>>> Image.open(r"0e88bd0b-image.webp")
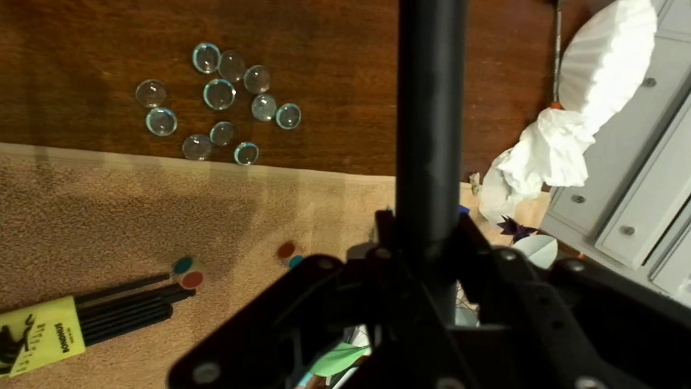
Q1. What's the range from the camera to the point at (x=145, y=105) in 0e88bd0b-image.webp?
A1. 0.25m

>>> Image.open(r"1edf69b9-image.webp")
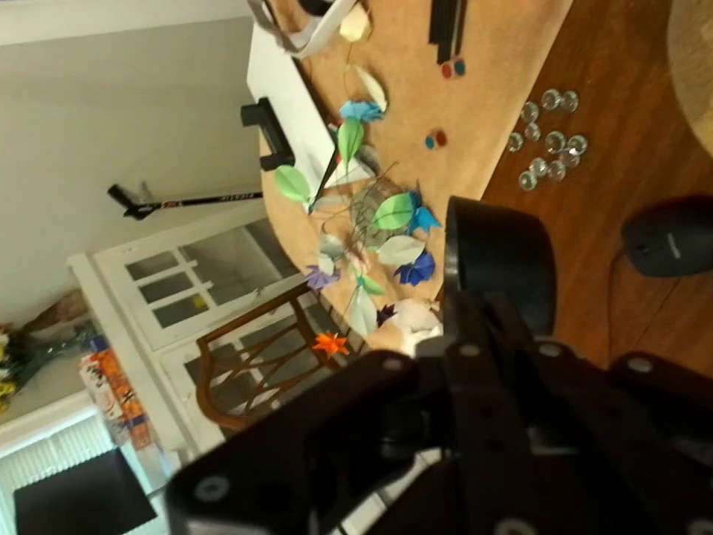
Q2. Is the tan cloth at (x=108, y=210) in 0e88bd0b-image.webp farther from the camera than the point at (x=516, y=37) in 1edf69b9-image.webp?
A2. no

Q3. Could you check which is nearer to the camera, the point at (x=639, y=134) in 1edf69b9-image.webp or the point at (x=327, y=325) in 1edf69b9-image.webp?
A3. the point at (x=639, y=134) in 1edf69b9-image.webp

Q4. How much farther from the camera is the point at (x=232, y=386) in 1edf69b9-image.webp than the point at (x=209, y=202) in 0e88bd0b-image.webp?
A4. 1.62m

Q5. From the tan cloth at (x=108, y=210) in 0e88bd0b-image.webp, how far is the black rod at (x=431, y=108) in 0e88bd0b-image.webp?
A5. 0.23m

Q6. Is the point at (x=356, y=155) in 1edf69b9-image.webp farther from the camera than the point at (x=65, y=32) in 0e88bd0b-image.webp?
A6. yes

